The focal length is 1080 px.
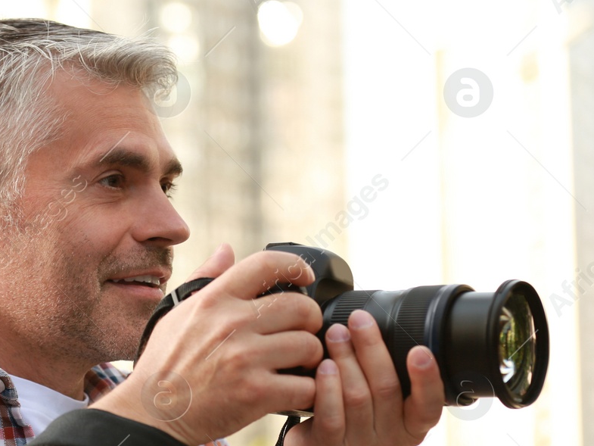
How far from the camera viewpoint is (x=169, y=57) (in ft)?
5.71

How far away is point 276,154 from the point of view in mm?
34758

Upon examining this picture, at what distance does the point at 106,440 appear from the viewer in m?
1.07

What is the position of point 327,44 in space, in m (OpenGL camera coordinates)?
(1.00, 5.90, -35.90)

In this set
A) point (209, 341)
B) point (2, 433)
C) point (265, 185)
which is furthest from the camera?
point (265, 185)

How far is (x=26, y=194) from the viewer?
1545 mm

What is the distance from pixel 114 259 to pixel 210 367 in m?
0.40

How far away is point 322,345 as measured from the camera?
4.14 feet

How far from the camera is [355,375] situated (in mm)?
1256

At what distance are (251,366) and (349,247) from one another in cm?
2847

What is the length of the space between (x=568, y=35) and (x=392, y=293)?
38466 millimetres

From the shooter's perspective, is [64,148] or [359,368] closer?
[359,368]

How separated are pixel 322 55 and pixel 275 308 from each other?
115 ft

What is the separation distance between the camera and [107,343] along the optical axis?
58.9 inches

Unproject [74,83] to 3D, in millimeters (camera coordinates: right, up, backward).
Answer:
(-325, 203, -1594)

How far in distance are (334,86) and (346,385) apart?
34782mm

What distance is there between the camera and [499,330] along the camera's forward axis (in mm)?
1262

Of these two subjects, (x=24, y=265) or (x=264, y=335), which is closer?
(x=264, y=335)

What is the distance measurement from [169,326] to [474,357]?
35 cm

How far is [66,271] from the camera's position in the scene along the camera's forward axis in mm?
1492

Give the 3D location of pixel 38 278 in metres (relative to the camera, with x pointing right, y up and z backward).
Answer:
(-0.36, -0.08, -1.51)

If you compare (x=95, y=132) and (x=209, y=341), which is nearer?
(x=209, y=341)

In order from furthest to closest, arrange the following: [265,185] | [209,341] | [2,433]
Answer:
[265,185]
[2,433]
[209,341]
